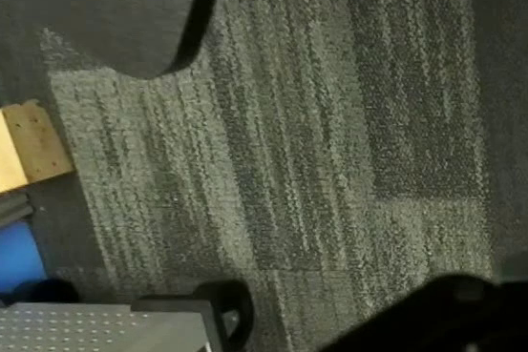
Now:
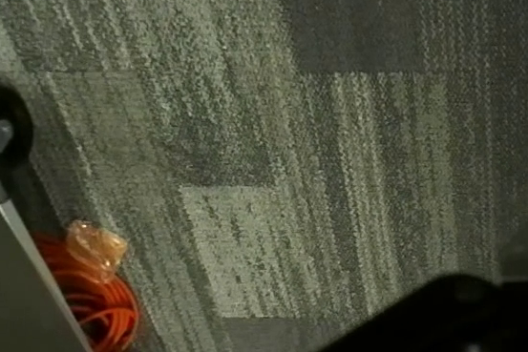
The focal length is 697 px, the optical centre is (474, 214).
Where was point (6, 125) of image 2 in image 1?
[235, 315]
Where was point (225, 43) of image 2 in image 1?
[431, 249]
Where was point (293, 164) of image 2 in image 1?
out of view
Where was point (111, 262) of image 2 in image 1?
out of view
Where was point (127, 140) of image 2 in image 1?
[331, 333]
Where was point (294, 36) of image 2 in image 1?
[493, 245]
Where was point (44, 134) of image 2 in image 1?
[261, 323]
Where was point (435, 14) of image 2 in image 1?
out of view
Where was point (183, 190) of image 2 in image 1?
out of view
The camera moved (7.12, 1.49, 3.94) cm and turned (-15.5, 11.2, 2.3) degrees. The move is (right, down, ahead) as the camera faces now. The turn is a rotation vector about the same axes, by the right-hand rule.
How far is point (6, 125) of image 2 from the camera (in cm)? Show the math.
In image 1: (235, 315)
Lens distortion: small
With the camera's turn undone = (235, 315) rotated by (15.5, -11.2, -2.3) degrees = (71, 139)
Shift in x = 71 - 6 = 65 px
Pixels from centre = 71 - 474 = -403 px
Depth = (focal length * move right - pixels from centre * move ahead) / shift = (697 * 7.12 - (-403) * 3.94) / 65 = (4962.64 - (-1587.82)) / 65 = 6550.46 / 65 = 100.8 cm
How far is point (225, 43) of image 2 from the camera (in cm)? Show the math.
In image 1: (431, 249)
Lens distortion: small
With the camera's turn undone = (431, 249) rotated by (15.5, -11.2, -2.3) degrees = (285, 60)
Shift in x = 285 - 225 = 60 px
Pixels from centre = 285 - 474 = -189 px
Depth = (focal length * move right - pixels from centre * move ahead) / shift = (697 * 7.12 - (-189) * 3.94) / 60 = (4962.64 - (-744.66)) / 60 = 5707.3 / 60 = 95.1 cm
